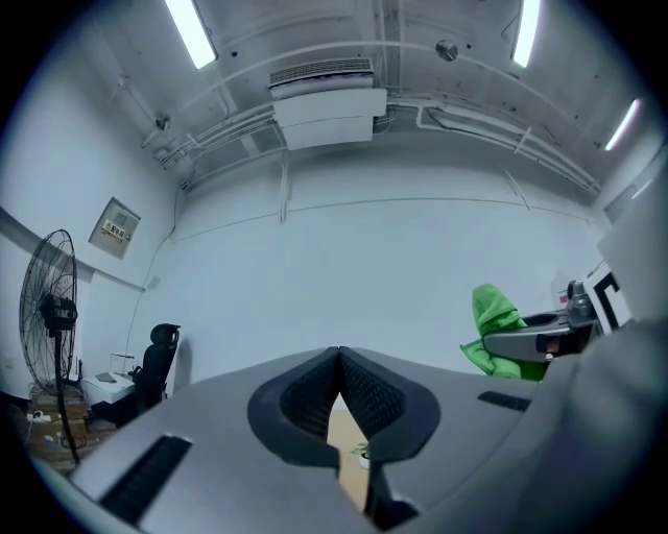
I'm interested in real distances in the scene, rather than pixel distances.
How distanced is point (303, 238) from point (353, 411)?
1137 millimetres

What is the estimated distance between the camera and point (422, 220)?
1.077 meters

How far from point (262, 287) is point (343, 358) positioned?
42.53 inches

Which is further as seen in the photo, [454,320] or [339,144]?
[339,144]

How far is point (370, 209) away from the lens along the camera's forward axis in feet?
3.835

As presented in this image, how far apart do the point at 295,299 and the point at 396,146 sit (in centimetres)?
191.4

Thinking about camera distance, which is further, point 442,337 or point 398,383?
point 442,337

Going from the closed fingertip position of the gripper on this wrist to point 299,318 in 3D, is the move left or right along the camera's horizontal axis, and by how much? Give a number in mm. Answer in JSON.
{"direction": "left", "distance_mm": 242}

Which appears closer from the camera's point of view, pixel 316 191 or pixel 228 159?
pixel 316 191

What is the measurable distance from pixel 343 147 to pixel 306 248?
1.382 m

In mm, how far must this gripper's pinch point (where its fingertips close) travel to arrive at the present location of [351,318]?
817

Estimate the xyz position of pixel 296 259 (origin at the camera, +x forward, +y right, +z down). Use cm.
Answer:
(108.3, -28.2, -6.7)

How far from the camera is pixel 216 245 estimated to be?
1260 millimetres

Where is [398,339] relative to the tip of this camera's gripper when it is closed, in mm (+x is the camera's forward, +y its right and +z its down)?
(697, 332, 343)

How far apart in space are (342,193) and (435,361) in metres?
1.377

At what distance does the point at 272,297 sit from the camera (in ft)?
3.280

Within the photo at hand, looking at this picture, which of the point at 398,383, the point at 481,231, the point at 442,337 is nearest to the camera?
the point at 398,383

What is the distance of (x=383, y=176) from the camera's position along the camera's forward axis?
1.294 metres

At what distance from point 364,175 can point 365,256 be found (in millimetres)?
835

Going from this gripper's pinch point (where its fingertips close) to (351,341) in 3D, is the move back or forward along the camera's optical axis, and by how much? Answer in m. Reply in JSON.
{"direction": "forward", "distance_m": 0.730}

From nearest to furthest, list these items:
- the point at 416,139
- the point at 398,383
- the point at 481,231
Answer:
the point at 398,383 → the point at 481,231 → the point at 416,139

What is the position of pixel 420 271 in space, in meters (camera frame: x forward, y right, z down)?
(0.938, 0.527, 0.019)

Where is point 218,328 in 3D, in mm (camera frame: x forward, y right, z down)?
(968, -877, 440)

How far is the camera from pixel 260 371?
71 millimetres

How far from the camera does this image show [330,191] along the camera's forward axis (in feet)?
4.244

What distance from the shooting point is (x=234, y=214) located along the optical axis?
1369 millimetres

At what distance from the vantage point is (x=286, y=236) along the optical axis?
3.840 ft
